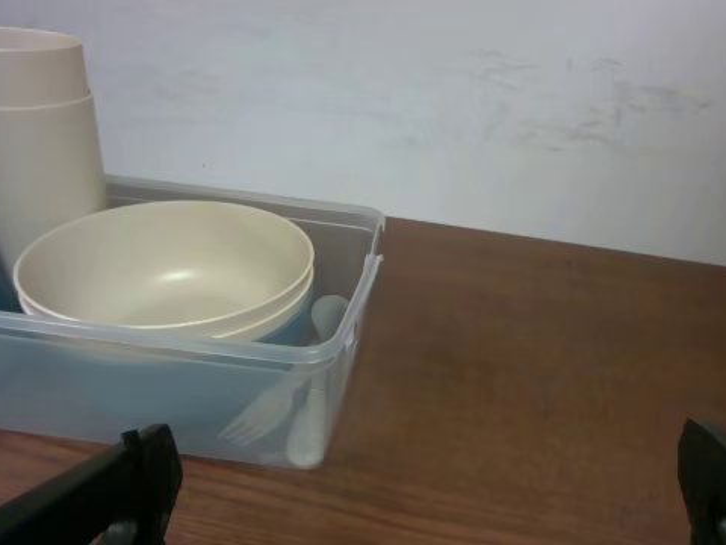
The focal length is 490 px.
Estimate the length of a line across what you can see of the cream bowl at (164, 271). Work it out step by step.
Actual span ≈ 17.1 cm
Opposite edges: (27, 249), (312, 281)
Span in pixels = sqrt((312 - 27)^2 + (281 - 249)^2) = 287 px
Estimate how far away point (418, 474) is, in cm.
29.5
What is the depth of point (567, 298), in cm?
50.1
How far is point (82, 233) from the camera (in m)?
0.331
